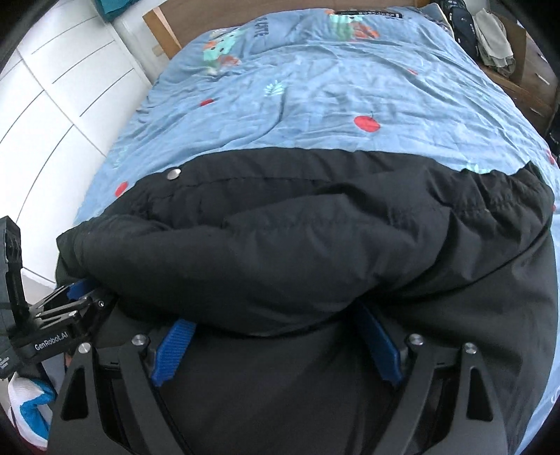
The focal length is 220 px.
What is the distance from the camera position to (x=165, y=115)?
0.511 metres

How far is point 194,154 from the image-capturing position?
36.2 cm

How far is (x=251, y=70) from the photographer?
508 mm

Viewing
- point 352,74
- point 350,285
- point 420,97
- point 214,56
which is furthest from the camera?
point 214,56

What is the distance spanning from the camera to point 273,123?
344 mm

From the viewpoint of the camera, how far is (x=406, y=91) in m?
0.295

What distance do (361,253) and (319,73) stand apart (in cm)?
50.2

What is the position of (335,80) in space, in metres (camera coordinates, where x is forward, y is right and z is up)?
(0.360, 0.123, 0.332)

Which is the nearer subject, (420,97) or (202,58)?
(420,97)

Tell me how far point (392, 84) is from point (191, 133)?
44.0 centimetres

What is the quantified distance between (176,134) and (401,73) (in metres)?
0.547

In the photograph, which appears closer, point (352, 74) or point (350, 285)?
point (350, 285)

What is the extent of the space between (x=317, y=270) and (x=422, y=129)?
324 millimetres

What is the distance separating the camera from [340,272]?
0.077 m

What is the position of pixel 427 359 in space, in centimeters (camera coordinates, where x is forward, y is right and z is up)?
(5.5, 5.4, -4.5)

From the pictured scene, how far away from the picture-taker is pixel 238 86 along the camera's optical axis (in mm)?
463

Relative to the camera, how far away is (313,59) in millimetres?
444

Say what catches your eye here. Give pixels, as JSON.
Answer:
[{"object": "metal snap", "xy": [173, 173]}]
